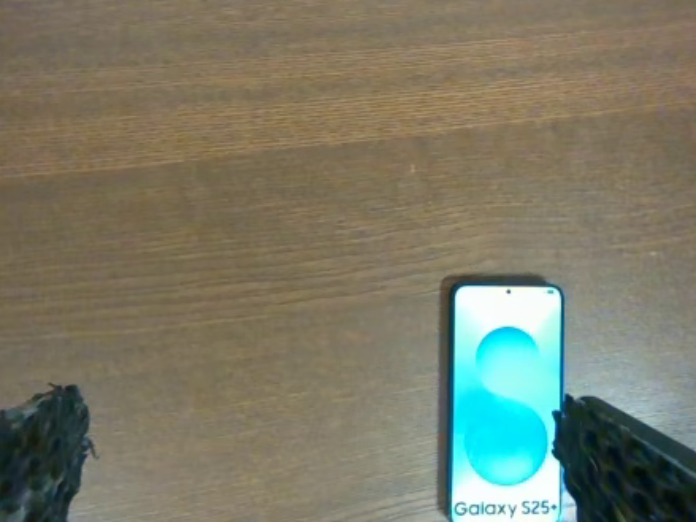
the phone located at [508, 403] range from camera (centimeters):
33.8
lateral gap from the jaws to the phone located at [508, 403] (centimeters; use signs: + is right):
11.7
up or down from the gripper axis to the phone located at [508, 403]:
down
